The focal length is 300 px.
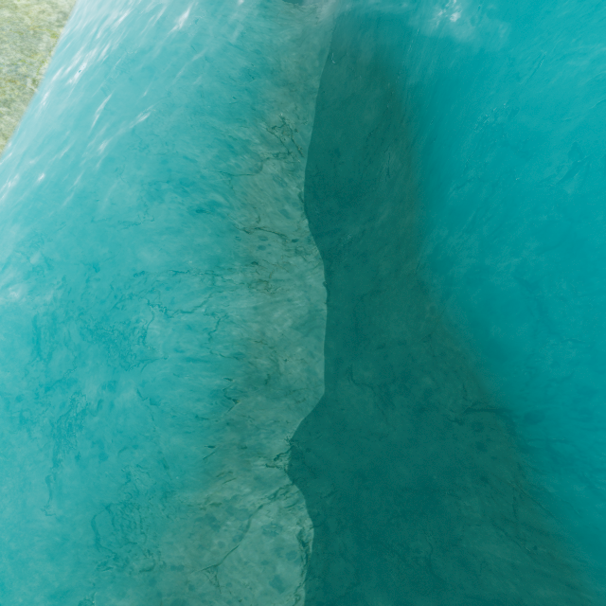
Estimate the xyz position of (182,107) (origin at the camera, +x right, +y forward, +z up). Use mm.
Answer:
(-3804, 9547, 6161)

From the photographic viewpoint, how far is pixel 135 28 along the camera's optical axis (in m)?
10.0

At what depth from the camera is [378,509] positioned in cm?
910

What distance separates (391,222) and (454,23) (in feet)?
14.0

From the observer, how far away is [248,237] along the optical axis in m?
9.66

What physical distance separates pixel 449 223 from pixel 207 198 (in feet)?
22.7

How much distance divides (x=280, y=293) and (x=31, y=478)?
7.43 metres

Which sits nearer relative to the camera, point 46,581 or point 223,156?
point 46,581

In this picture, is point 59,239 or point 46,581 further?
point 59,239

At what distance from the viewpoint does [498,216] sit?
4645 millimetres

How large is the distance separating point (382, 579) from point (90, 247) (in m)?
12.4

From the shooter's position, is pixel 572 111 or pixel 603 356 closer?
pixel 603 356

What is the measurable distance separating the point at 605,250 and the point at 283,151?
32.6 feet

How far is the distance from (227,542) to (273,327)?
554 centimetres

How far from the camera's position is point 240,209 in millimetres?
9820

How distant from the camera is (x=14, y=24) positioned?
9445 mm

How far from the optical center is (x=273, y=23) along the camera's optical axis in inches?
457

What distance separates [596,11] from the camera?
3.62 meters

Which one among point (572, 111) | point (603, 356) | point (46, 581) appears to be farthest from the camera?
point (46, 581)

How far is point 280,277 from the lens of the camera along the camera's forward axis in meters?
9.33

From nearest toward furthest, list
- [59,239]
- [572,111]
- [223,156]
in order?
[572,111]
[59,239]
[223,156]

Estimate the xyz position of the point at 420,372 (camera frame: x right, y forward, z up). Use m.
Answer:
(2.83, 7.27, -1.67)

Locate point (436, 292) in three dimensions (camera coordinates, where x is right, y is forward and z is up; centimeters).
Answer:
(278, 629, 23)
